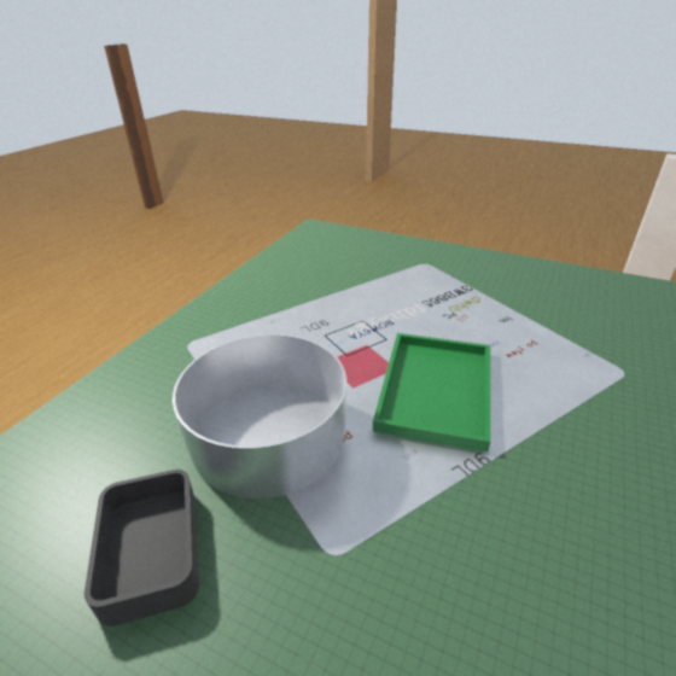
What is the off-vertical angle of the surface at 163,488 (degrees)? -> About 1°.
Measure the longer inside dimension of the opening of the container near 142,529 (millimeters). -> About 118 mm.
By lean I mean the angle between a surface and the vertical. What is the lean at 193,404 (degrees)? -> About 3°.
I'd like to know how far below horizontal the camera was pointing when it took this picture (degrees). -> About 35°.
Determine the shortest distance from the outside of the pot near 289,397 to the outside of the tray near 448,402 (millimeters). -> About 33 mm.
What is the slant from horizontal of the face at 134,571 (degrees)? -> About 0°.
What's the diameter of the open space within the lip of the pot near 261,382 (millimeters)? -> About 188 mm.
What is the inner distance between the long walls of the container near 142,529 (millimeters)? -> About 78 mm.
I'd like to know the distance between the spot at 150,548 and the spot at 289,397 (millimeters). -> About 243 mm.
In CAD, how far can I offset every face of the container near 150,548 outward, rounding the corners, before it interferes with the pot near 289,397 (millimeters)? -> About 16 mm.
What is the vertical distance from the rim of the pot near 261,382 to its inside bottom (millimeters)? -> About 80 mm.
